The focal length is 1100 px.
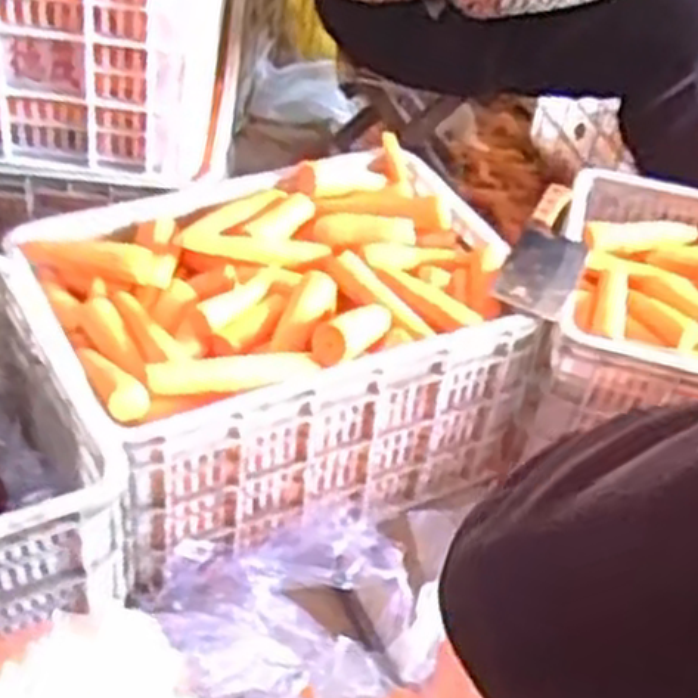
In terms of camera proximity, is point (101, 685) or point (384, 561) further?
point (384, 561)

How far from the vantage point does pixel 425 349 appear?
1153 mm

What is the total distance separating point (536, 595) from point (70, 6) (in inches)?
36.64

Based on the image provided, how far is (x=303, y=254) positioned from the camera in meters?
1.26

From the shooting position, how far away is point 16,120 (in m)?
1.25

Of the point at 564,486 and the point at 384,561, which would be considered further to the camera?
the point at 384,561

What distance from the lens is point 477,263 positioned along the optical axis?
127.7cm

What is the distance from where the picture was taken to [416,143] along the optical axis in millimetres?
1801

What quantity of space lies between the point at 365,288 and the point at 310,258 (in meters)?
0.09

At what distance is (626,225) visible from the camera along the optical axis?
4.637 feet

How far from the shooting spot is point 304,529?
1209 millimetres

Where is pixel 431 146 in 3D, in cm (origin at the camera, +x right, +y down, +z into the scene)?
(13.3, -32.6, 181.5)

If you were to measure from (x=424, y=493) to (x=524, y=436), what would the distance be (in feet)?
0.51

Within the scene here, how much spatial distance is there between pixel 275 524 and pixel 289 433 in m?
0.13

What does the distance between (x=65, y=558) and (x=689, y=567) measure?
0.67 meters

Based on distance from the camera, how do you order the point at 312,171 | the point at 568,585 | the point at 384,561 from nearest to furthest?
1. the point at 568,585
2. the point at 384,561
3. the point at 312,171

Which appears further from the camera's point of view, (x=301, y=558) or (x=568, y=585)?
(x=301, y=558)

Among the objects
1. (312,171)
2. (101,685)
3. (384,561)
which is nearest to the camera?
(101,685)

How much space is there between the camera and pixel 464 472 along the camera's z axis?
4.412 feet

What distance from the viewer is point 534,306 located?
1222 mm

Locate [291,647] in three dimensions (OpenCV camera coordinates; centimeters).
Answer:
(-6.1, 31.7, 114.5)

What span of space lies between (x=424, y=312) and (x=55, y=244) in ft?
1.33

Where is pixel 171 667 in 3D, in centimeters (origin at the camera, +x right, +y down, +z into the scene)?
(-14.1, 25.4, 85.3)
